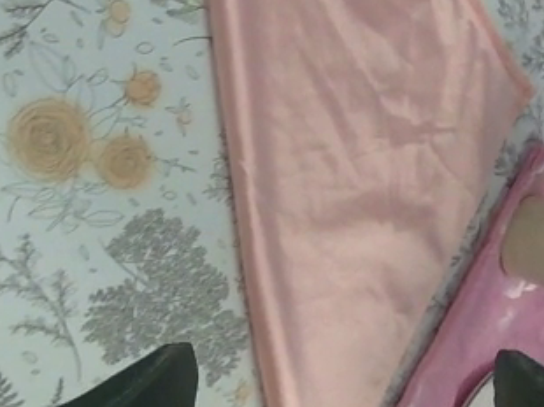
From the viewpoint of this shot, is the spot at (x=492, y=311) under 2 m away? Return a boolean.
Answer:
True
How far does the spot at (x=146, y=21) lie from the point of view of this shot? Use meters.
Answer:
Approx. 0.366 m.
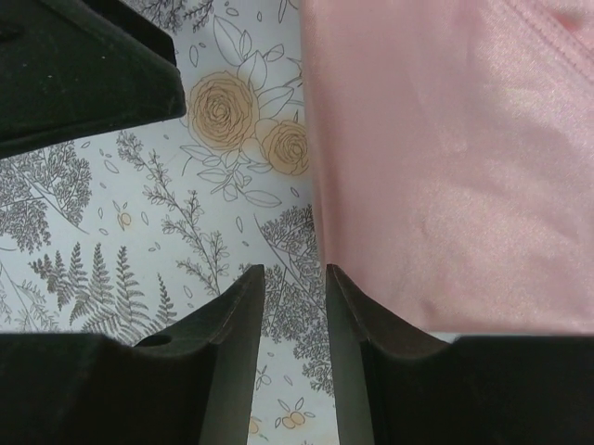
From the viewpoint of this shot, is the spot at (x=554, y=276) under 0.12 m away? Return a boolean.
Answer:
False
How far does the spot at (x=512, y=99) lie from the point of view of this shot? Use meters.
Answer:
Approx. 0.146 m.
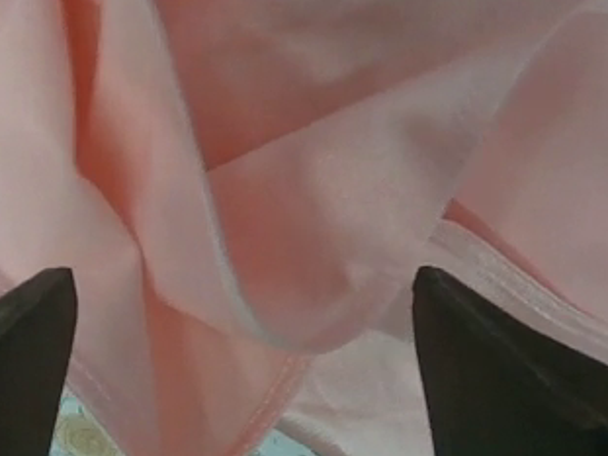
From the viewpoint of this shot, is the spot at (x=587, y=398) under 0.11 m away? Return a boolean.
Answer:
True
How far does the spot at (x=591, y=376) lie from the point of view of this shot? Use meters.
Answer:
Approx. 0.094 m.
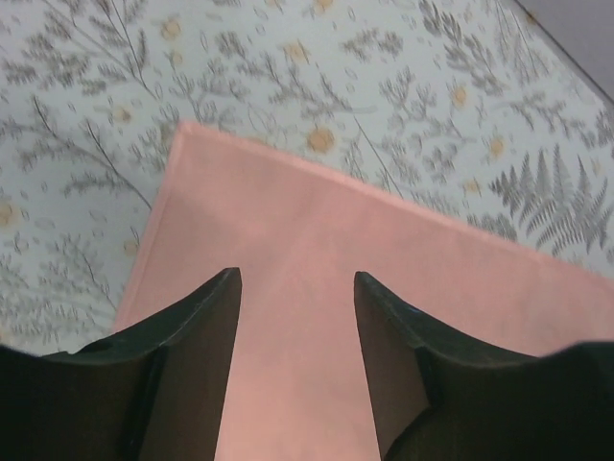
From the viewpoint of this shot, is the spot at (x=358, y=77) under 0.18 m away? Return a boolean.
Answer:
False
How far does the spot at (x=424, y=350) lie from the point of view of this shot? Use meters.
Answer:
Approx. 0.073 m.
